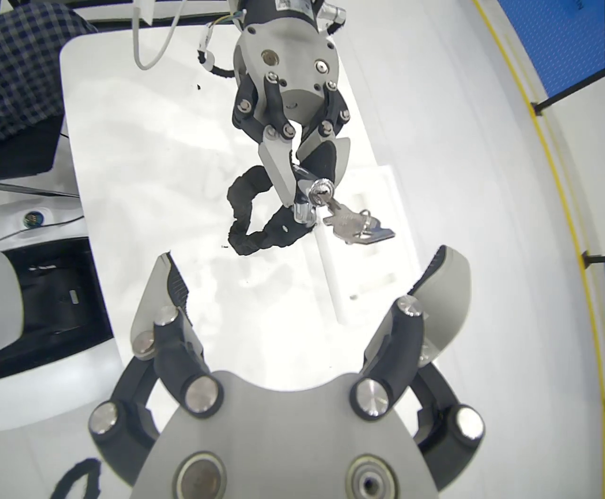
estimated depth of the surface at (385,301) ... 46.7 cm
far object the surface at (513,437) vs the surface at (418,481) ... The surface at (513,437)
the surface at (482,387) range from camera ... 130.0 cm
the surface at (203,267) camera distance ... 40.8 cm
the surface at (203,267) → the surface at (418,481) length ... 41.3 cm
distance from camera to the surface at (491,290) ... 143.1 cm
